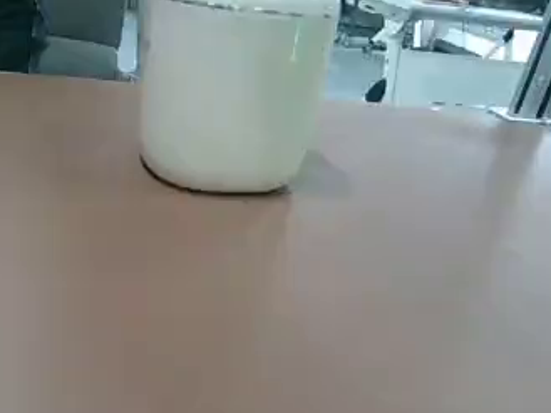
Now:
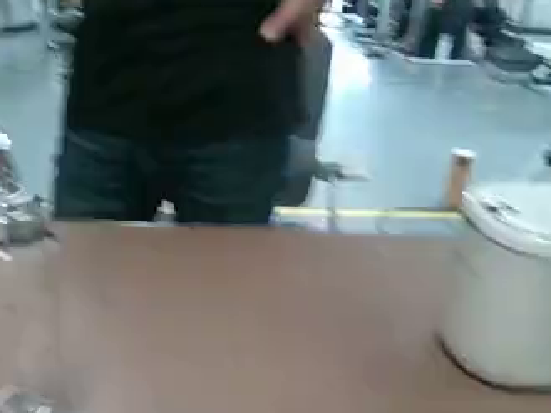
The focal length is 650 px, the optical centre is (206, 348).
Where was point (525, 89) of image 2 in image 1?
[363, 53]
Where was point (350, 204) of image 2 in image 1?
hidden
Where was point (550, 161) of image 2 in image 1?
[369, 99]
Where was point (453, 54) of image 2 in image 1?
hidden
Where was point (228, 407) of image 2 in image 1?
out of view
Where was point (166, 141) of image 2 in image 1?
out of view
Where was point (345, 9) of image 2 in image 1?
out of view
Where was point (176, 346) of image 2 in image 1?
out of view
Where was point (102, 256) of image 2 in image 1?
out of view
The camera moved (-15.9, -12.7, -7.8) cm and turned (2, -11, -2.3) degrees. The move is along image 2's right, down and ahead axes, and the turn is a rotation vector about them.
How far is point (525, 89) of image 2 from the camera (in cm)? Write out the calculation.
Same point in image 1: (363, 53)
Lens distortion: small
Corrected for the turn = (363, 53) rotated by (-2, 11, 2.3) degrees = (512, 70)
Parallax in y = 70 - 89 = -19 px
Pixels from centre = 70 - 348 = -278 px
Depth = (focal length × move down - pixels from centre × move ahead) / parallax = (650 × (-12.7) - (-278) × (-7.8)) / (-19) = (-8255 - 2168.4) / (-19) = -10423.4 / (-19) = 548.6 cm
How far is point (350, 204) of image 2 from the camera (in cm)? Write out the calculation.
Same point in image 1: hidden, so can't triangulate
Depth by eye ≈ 285.6 cm
